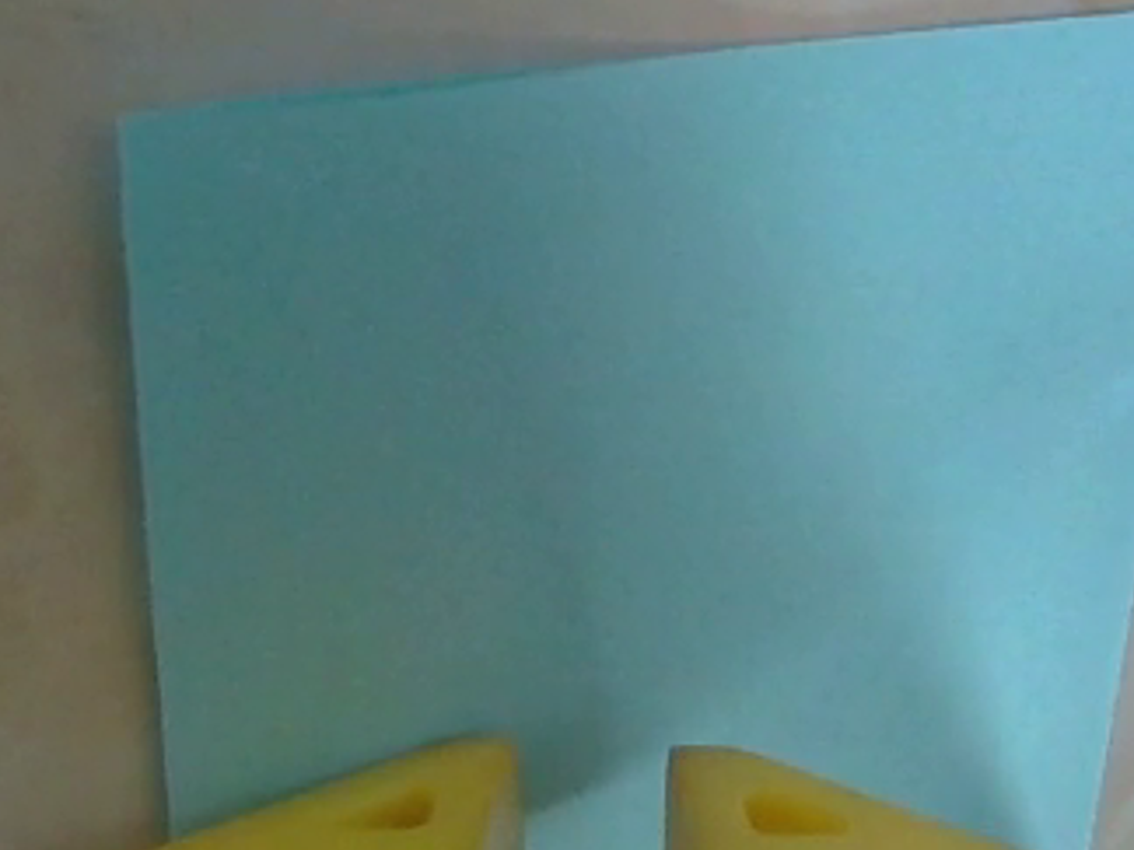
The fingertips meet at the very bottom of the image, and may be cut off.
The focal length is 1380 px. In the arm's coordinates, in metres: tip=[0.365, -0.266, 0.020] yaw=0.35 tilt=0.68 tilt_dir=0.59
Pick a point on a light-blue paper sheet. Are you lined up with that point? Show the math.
Light-blue paper sheet: pixel (607, 418)
Going straight down, the gripper lands at: (556, 782)
Error right in the image ≈ 0.004 m
Error up in the image ≈ 0.027 m
Image right, in the arm's axes = (cos(yaw), sin(yaw)) = (cos(0.35), sin(0.35)) = (0.939, 0.343)
Image up, in the arm's axes = (-sin(yaw), cos(yaw)) = (-0.343, 0.939)
Move = error right · image right + error up · image up = 0.004 · (0.939, 0.343) + 0.027 · (-0.343, 0.939) = (-0.006, 0.027) m
Goal = tip + move = (0.365, -0.266) + (-0.006, 0.027) = (0.359, -0.239) m
Distance to move = √((-0.006)² + 0.027²) = 0.028 m
Lined up (within 0.02 m)? 0.028 ≥ 0.02, so no
